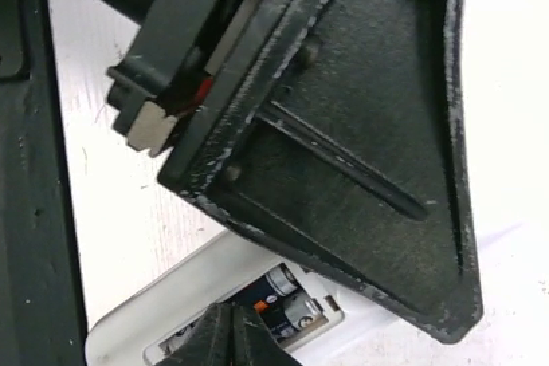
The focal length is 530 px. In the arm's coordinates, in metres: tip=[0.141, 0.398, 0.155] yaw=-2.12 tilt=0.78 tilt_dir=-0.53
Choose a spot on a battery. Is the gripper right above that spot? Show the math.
Battery: pixel (289, 318)
Where the gripper would land: (239, 259)
Error right in the image ≈ 0.017 m
Error up in the image ≈ 0.001 m
Image right, in the arm's axes = (cos(yaw), sin(yaw)) = (cos(-2.12), sin(-2.12)) = (-0.522, -0.853)
Image up, in the arm's axes = (-sin(yaw), cos(yaw)) = (0.853, -0.522)
Move = error right × image right + error up × image up = 0.017 × (-0.522, -0.853) + 0.001 × (0.853, -0.522) = (-0.008, -0.015) m
Target = tip + move = (0.141, 0.398) + (-0.008, -0.015) = (0.133, 0.383) m
Distance to move = √((-0.008)² + (-0.015)²) = 0.017 m
Lined up (within 0.02 m)? 0.017 < 0.02, so yes
